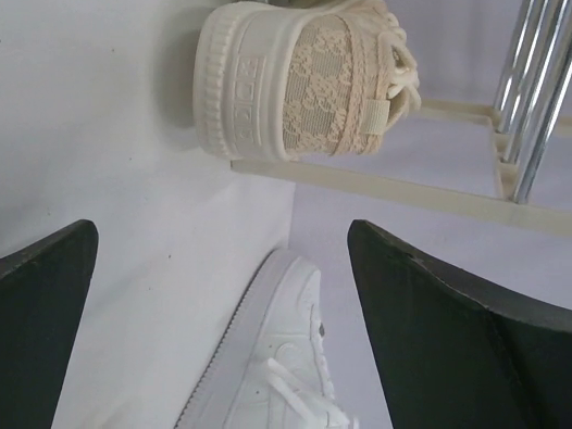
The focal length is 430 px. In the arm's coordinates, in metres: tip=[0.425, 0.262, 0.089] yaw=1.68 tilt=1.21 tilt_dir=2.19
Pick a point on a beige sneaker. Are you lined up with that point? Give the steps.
Beige sneaker: at (293, 81)
Where the gripper would land if lowered vertically: (67, 194)
Error right in the picture ~ 0.063 m
Error up in the picture ~ 0.041 m
Picture right, in the arm's axes = (cos(yaw), sin(yaw)) = (cos(1.68), sin(1.68)) = (-0.109, 0.994)
Picture up, in the arm's axes = (-sin(yaw), cos(yaw)) = (-0.994, -0.109)
Move = error right * picture right + error up * picture up = 0.063 * (-0.109, 0.994) + 0.041 * (-0.994, -0.109) = (-0.048, 0.058) m
Target = tip + move = (0.425, 0.262) + (-0.048, 0.058) = (0.377, 0.320) m
Distance to move = sqrt((-0.048)**2 + 0.058**2) = 0.075 m
Lined up (within 0.02 m)? 0.075 >= 0.02, so no
